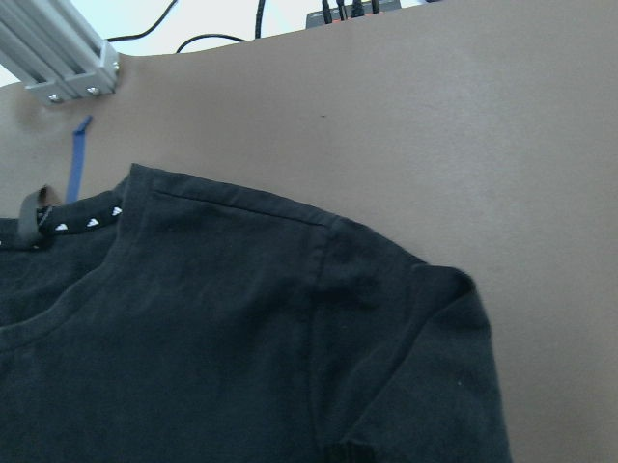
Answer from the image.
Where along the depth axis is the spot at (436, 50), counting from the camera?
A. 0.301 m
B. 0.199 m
A
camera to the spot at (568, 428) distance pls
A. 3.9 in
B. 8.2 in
B
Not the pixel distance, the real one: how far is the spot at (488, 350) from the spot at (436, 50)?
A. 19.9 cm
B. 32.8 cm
A
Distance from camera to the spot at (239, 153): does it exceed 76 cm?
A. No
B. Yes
A
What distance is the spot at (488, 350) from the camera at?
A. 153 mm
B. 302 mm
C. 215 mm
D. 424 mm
C
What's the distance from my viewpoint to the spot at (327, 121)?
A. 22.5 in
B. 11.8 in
B
